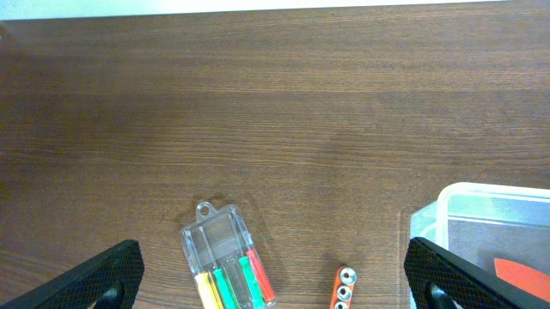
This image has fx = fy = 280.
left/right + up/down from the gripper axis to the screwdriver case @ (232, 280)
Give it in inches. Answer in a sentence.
The sideways and vertical offset from the gripper's axis to the screwdriver case @ (232, 280) is 1.8 inches left and 7.1 inches down.
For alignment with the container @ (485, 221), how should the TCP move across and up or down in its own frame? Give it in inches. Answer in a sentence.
The in-plane displacement from the gripper axis to the container @ (485, 221) amounts to 9.0 inches right and 4.8 inches down.
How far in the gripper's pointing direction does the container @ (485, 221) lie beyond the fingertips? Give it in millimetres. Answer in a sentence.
The approach depth from the fingertips to the container @ (485, 221) is about 166 millimetres.
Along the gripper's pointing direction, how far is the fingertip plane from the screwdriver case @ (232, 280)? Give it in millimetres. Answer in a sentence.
Along the gripper's pointing direction, the screwdriver case @ (232, 280) lies ahead of the fingertips by 138 millimetres.
